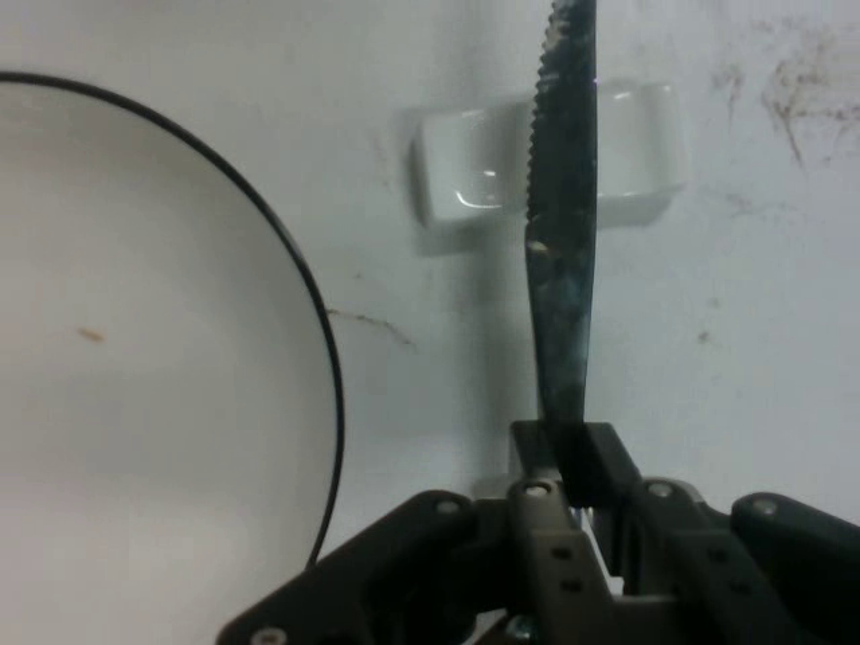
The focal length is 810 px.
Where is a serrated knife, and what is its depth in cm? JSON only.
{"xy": [562, 255], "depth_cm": 17.8}
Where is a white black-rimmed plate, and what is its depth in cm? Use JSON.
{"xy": [148, 363], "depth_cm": 23.2}
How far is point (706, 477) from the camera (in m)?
0.236
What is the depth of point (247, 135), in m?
0.239
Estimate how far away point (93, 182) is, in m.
0.231
